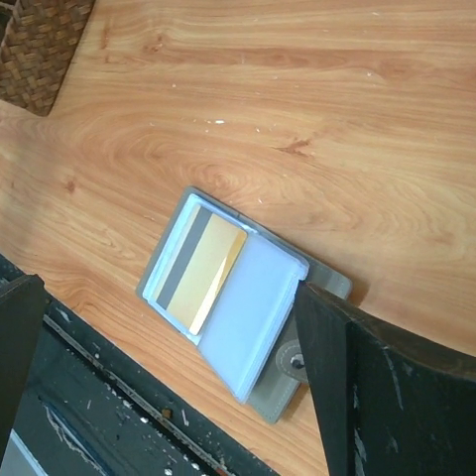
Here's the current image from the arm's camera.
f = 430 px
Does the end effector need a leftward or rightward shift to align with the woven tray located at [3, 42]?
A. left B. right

A

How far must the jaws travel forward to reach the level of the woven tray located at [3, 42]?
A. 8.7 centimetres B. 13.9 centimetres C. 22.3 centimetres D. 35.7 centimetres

D

